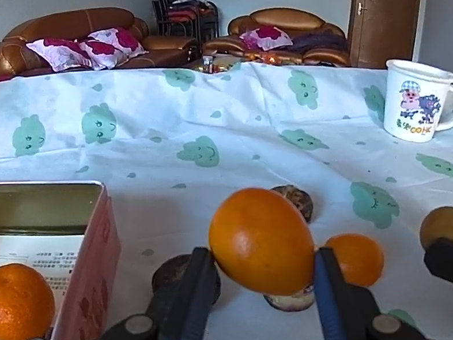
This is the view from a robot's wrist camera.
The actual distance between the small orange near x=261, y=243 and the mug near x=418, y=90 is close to 15.1 inches.
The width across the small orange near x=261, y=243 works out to 1.4 inches.
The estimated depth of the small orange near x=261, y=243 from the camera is 4.3 inches.
